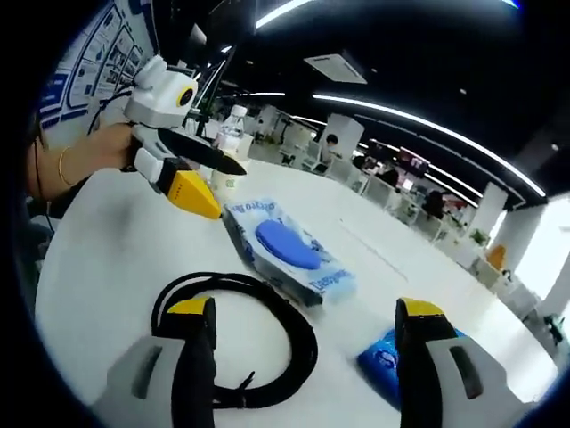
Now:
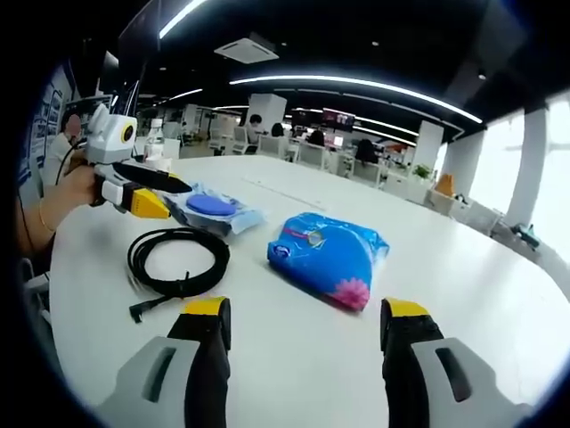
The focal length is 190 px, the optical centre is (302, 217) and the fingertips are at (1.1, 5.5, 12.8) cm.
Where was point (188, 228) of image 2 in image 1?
[249, 277]
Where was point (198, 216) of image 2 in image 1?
[273, 265]
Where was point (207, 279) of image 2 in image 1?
[277, 388]
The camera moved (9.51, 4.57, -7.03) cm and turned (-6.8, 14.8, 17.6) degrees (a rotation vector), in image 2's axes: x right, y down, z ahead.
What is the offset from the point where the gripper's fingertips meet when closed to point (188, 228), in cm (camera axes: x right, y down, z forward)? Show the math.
Same point in image 1: (249, 277)
Lens distortion: large, but it mostly cancels out here
Without the rotation = (249, 277) rotated by (6.8, -14.8, -17.6) degrees = (214, 279)
Shift in y = 279 - 228 = 51 px
Pixels from centre = 279 - 217 = 62 px
Depth = (focal length * move down - pixels from centre * move ahead) / shift = (190 * 4.57 - 62 * (-7.03)) / 51 = (868.3 - (-435.86)) / 51 = 1304.16 / 51 = 25.6 cm
Right of the camera ≈ -17.8 cm
Down from the camera ≈ 1.8 cm
From the fingertips = (right, down, depth) - fingertips = (-17.8, 1.8, 25.6) - (1.1, 5.5, 12.8) = (-18.9, -3.7, 12.8) cm
If I closed now, would that point be between the fingertips? no
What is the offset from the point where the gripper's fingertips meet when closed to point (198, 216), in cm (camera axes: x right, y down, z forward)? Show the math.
Same point in image 1: (273, 265)
Lens distortion: large, but it mostly cancels out here
Without the rotation = (273, 265) rotated by (6.8, -14.8, -17.6) degrees = (235, 259)
Shift in y = 259 - 216 = 43 px
Pixels from centre = 259 - 217 = 42 px
Depth = (focal length * move down - pixels from centre * move ahead) / shift = (190 * 4.57 - 42 * (-7.03)) / 43 = (868.3 - (-295.26)) / 43 = 1163.56 / 43 = 27.1 cm
Right of the camera ≈ -16.8 cm
Down from the camera ≈ -0.1 cm
From the fingertips = (right, down, depth) - fingertips = (-16.8, -0.1, 27.1) - (1.1, 5.5, 12.8) = (-17.9, -5.6, 14.3) cm
If I closed now, would that point be between the fingertips? no
